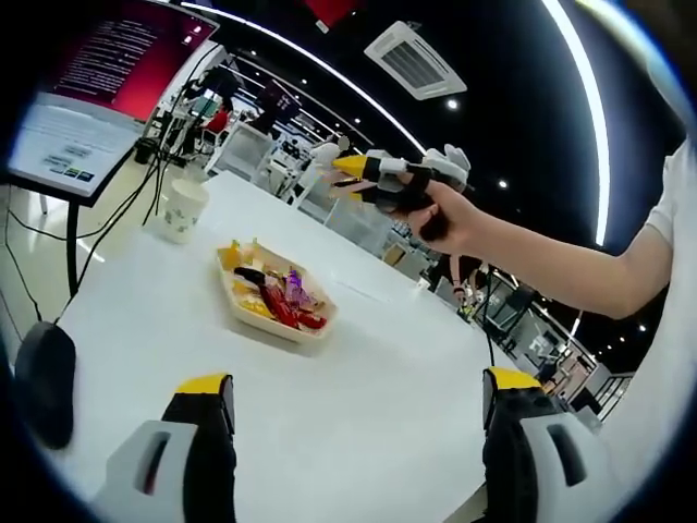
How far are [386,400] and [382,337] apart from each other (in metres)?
0.195

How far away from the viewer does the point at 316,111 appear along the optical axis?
5.059 meters

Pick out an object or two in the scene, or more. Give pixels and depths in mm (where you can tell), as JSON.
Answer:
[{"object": "paper cup", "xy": [182, 207], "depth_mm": 250}, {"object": "shallow cream tray", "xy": [285, 335], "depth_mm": 274}, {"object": "white table", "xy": [132, 316]}]

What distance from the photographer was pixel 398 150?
5.192 meters

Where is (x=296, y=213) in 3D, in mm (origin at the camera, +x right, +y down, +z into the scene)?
(-270, -252, 1027)

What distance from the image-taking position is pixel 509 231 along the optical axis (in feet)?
0.744

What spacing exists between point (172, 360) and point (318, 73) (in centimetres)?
531.9

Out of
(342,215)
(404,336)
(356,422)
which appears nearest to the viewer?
(356,422)

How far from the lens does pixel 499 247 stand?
0.768ft

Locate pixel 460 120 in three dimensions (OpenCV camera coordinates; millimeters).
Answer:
(1592, -2218, 2686)

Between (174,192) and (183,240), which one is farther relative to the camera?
(183,240)

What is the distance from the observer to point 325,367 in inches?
11.53

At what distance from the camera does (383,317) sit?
0.605 meters

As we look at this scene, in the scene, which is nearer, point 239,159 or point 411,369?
point 411,369

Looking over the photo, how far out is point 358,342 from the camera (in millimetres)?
412

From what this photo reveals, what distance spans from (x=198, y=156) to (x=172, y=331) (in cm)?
437.7

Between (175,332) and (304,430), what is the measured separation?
164 mm

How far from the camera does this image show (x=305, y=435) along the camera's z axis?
0.587ft
